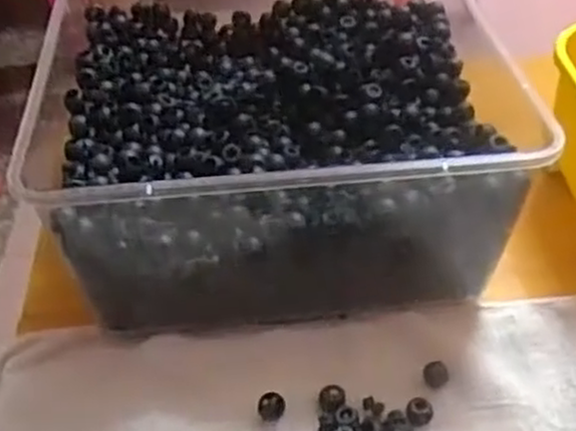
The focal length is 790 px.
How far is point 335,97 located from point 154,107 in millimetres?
130

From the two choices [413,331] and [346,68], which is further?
[346,68]

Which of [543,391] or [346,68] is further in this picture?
[346,68]

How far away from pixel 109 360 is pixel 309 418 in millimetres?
135

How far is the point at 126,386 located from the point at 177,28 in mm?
305

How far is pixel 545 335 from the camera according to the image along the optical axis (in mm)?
507

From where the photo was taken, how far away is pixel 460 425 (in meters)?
0.459

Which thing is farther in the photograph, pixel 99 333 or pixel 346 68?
pixel 346 68

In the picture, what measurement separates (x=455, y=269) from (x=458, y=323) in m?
0.035

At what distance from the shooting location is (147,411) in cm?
47.7

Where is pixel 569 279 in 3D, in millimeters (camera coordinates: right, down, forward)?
(209, 47, 581)

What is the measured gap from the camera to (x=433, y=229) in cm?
47.2

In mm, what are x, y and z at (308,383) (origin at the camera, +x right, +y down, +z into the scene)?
(13, 103, 484)

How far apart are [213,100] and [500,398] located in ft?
0.931

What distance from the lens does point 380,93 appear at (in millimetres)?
572

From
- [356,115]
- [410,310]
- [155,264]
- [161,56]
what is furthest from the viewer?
[161,56]

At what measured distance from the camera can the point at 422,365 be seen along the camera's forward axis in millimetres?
486

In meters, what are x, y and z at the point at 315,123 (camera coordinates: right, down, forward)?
(0.020, -0.067, 0.575)

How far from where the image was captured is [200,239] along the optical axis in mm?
479

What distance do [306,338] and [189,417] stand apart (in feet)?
0.292

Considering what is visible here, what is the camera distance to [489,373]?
0.482m

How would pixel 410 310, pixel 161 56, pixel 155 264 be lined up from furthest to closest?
pixel 161 56, pixel 410 310, pixel 155 264

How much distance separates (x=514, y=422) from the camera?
45.9 cm
